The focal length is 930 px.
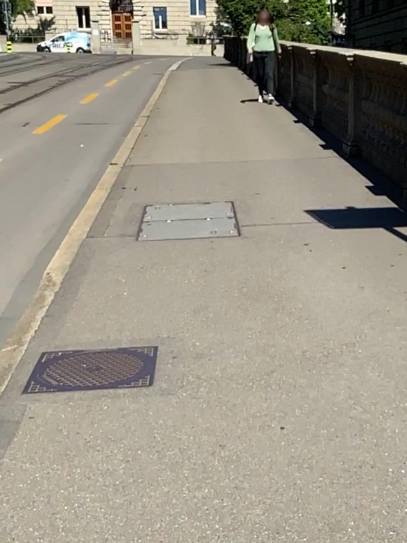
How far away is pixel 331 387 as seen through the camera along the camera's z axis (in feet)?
11.8

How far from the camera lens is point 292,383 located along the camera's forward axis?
12.0 ft

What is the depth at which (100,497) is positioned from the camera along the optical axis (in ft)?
9.24

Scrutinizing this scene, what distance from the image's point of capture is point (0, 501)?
284cm

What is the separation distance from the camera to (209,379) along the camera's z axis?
12.2 ft

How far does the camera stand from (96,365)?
3883mm

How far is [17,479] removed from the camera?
2.97 meters

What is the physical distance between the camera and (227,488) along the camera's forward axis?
282cm
